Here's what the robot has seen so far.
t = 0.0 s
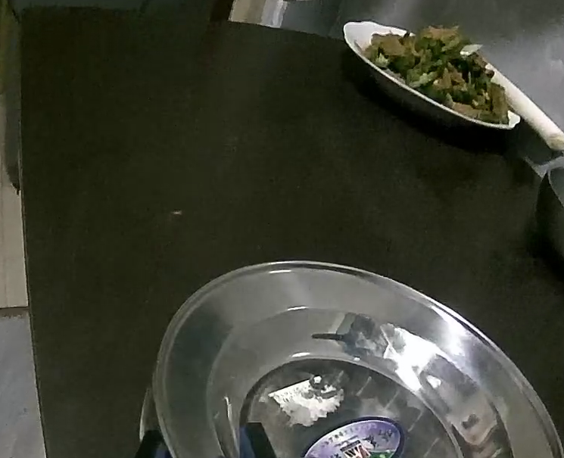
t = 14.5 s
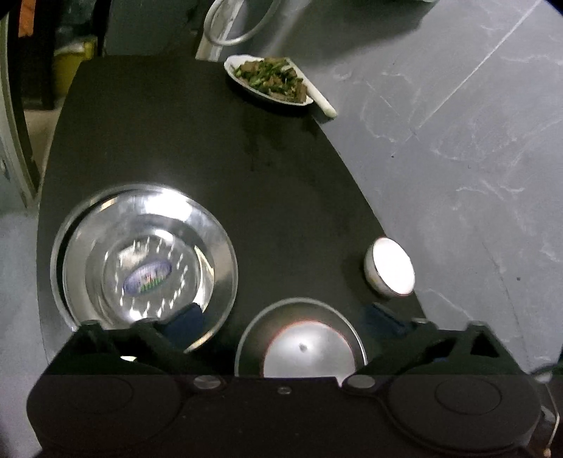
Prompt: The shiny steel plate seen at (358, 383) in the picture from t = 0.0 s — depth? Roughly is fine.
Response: 21 centimetres

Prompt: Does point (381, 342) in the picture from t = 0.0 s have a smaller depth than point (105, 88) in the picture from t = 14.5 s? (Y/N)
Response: Y

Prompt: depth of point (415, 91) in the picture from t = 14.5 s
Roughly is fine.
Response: 33 centimetres

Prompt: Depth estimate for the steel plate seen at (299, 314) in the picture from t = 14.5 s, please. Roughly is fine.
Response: 22 centimetres

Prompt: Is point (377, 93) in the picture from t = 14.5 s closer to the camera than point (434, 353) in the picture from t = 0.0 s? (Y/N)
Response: N

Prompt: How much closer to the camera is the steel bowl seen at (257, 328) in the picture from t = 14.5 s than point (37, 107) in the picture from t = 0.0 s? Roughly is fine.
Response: 15 centimetres

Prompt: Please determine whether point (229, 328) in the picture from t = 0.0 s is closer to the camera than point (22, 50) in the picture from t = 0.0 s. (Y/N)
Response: Y

